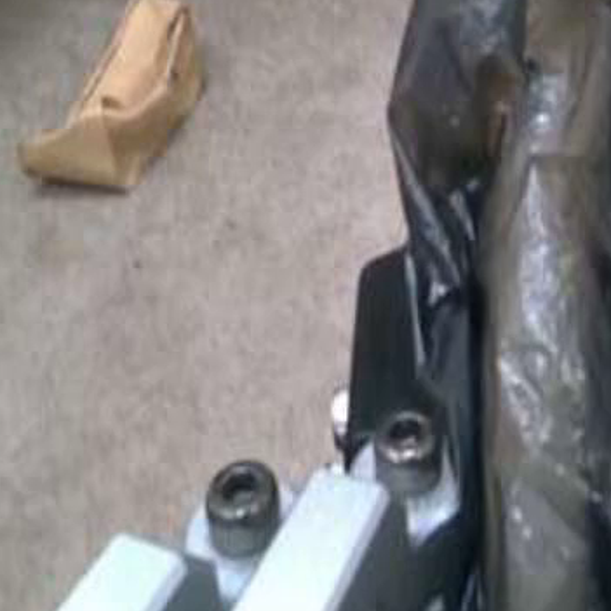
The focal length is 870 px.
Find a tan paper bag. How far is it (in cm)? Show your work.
Position in the image: (141, 91)
Edges: (66, 182), (190, 18)
Apparent size = √((190 - 66)² + (182 - 18)²) = 206 px
Actual size ≈ 16.9 cm
Depth = focal length · actual size / apparent size = 870 · 16.9 / 206 = 71.4 cm
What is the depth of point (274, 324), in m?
0.630
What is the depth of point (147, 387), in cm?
58.5
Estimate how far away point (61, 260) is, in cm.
65.8
